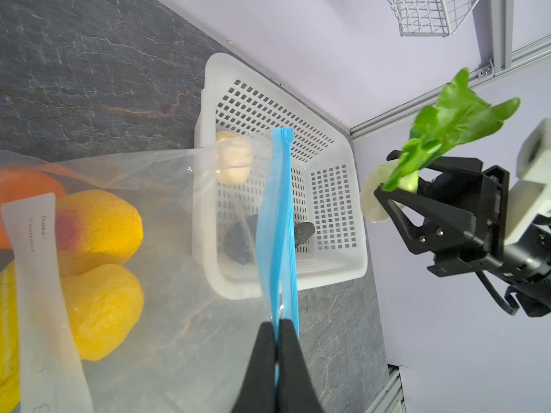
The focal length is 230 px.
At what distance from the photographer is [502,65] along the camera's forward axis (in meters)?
0.566

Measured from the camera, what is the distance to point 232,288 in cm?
22.4

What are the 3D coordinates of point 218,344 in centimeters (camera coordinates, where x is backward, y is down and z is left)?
(-31.3, 17.3, 7.6)

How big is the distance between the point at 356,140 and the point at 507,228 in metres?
0.701

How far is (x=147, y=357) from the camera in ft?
0.824

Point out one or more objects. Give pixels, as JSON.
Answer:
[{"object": "zipper", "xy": [277, 221]}]

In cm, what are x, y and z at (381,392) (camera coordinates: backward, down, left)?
(-61.0, 44.8, -27.2)

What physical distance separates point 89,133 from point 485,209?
0.394m

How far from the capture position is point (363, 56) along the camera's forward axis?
54.1 centimetres

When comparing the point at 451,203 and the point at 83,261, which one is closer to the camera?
the point at 83,261

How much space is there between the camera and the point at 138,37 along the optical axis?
31.0cm

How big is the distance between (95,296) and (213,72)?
0.231 metres

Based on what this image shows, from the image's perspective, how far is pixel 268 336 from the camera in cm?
8.4

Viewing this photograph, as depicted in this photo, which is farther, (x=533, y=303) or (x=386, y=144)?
(x=386, y=144)

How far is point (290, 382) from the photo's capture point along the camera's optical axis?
0.064 metres

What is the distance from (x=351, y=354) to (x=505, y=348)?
37.0 centimetres

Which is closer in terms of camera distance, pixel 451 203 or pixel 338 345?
pixel 451 203

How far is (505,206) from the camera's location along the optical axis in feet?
0.681
